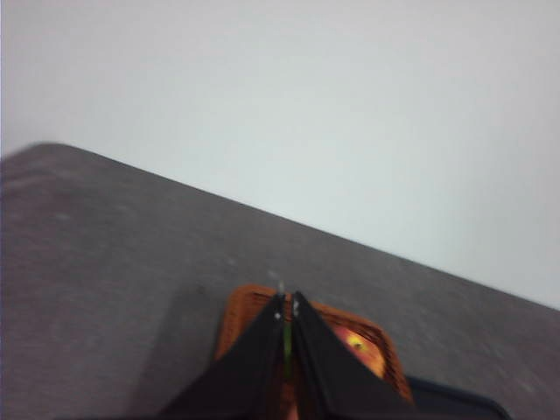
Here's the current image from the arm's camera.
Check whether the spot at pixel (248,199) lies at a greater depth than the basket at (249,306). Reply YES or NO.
YES
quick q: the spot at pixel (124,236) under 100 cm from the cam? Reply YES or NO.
YES
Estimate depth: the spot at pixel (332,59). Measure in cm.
66.1 cm
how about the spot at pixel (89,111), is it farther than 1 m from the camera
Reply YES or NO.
NO
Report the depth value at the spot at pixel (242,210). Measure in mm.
763 mm
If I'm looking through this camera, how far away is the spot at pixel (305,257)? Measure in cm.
69.1 cm
